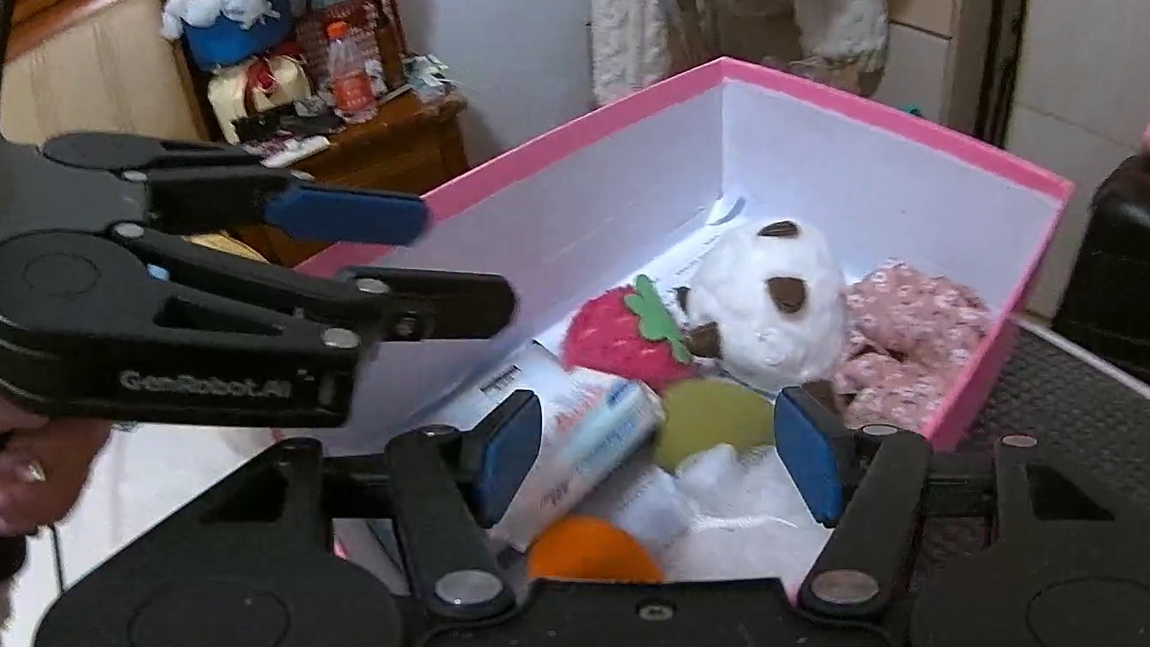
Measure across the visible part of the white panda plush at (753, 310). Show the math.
Real size ≈ 7.1 cm
Endpoints: (688, 324), (843, 292)
Apparent size = √((843 - 688)² + (324 - 292)²) = 158 px
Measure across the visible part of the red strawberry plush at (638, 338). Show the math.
Real size ≈ 4.7 cm
Endpoints: (584, 366), (674, 321)
Apparent size = √((674 - 584)² + (366 - 321)²) = 101 px
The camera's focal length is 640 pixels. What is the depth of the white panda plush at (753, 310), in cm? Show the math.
Depth = focal length × real size / apparent size = 640 × 7.1 / 158 = 28.8 cm
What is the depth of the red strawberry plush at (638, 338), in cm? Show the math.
Depth = focal length × real size / apparent size = 640 × 4.7 / 101 = 29.8 cm
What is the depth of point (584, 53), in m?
1.526
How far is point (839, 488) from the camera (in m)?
0.101
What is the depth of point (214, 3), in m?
0.789
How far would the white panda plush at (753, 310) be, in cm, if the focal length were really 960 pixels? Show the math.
Depth = focal length × real size / apparent size = 960 × 7.1 / 158 = 43.1 cm
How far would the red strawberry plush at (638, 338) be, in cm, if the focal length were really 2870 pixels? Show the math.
Depth = focal length × real size / apparent size = 2870 × 4.7 / 101 = 133.6 cm
